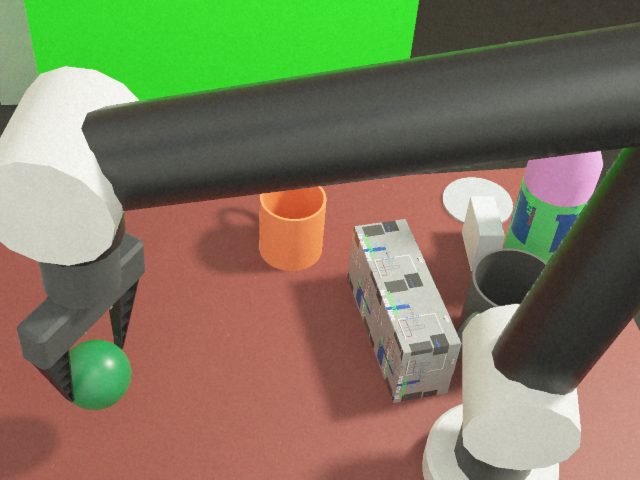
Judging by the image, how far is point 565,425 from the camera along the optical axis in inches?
29.97

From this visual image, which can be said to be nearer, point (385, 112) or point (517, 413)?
point (385, 112)

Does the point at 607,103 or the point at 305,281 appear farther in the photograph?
the point at 305,281

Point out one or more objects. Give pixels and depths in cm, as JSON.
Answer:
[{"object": "box", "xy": [402, 311], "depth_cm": 95.3}, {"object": "ball", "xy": [99, 374], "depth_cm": 84.7}]

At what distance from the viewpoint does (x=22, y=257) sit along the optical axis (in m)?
1.091

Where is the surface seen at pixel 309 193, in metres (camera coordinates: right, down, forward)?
(-0.013, -0.055, 1.103)

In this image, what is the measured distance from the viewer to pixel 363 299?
1.038 meters

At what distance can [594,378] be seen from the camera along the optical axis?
101.7cm

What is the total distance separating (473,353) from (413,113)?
30.5cm

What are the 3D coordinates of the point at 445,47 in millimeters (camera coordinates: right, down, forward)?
(405, -621, 2987)

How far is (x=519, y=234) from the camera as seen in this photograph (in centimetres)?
104.3

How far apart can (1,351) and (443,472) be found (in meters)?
0.485

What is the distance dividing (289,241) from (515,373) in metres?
0.377

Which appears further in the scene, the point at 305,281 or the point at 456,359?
the point at 305,281

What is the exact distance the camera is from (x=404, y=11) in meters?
2.184

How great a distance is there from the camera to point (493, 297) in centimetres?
105.3

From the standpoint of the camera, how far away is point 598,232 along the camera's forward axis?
65.0 cm

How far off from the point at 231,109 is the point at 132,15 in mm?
1566
